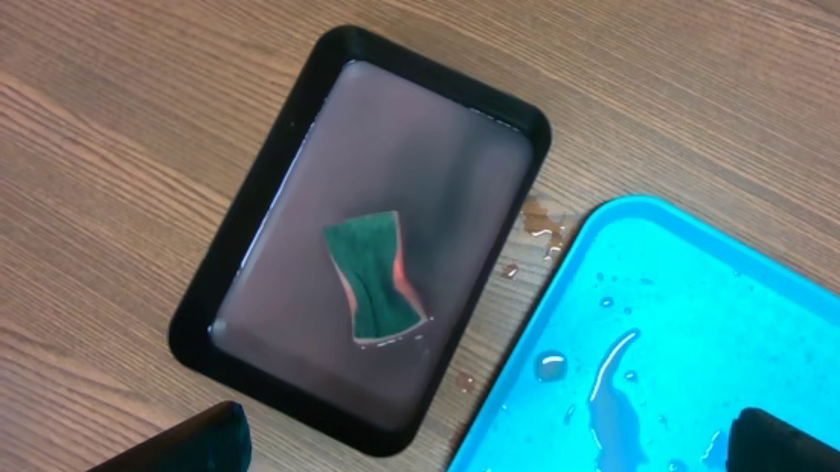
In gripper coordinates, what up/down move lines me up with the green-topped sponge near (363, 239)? Down by 0.074 metres
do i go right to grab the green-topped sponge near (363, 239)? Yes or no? No
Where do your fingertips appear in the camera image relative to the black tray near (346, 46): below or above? Below
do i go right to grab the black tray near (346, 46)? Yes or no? No
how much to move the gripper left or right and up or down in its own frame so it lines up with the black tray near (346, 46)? Left by 0.111 metres, then up by 0.050 metres
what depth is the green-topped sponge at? 0.356 metres
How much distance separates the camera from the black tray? 0.381 metres
